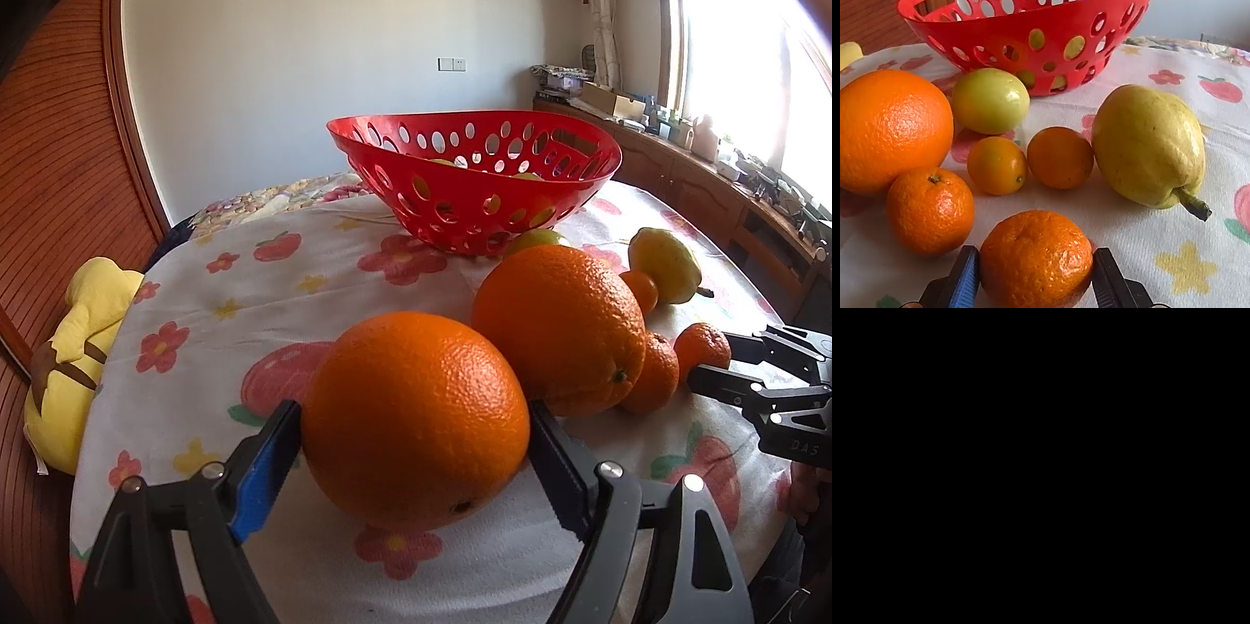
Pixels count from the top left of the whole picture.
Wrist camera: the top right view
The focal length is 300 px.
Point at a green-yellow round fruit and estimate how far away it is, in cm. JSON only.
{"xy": [991, 100], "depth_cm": 19.3}
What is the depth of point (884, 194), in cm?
15.3
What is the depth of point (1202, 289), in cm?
11.9
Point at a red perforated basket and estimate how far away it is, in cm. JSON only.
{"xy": [994, 40], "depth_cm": 17.9}
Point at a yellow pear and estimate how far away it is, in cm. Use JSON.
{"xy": [1150, 146], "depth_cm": 12.8}
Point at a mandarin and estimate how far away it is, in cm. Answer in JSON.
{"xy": [1036, 265], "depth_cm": 10.0}
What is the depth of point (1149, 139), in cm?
12.8
